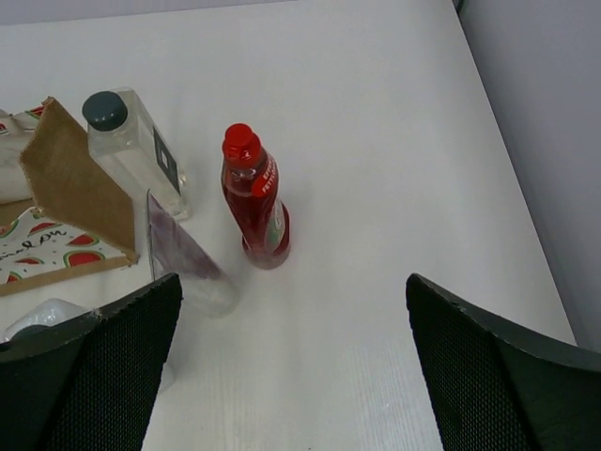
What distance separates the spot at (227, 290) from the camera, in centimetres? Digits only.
40.9
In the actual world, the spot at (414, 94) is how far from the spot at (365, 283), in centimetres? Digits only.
29.7
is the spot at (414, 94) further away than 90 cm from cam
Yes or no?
No
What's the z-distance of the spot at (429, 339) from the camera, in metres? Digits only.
0.121
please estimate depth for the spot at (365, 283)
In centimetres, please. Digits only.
43.1
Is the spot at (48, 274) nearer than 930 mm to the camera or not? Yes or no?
Yes
